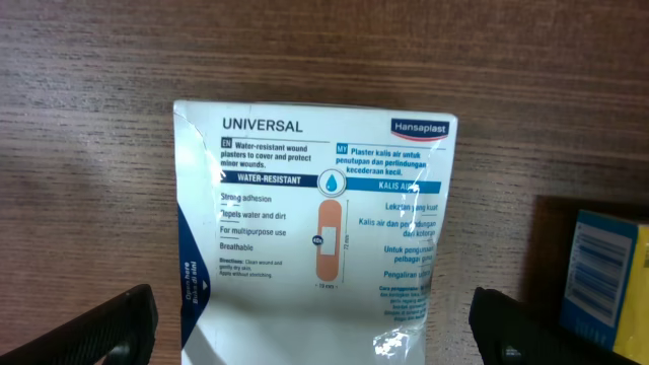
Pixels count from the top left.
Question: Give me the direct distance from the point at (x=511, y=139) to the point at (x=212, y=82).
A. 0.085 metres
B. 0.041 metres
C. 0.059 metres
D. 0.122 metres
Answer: D. 0.122 metres

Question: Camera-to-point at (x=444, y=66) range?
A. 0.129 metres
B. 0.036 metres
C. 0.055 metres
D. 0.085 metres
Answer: A. 0.129 metres

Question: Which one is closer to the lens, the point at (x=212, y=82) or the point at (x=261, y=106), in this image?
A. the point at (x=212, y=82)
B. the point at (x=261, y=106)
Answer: B. the point at (x=261, y=106)

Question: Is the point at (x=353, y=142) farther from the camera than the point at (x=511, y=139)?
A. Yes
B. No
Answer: B. No

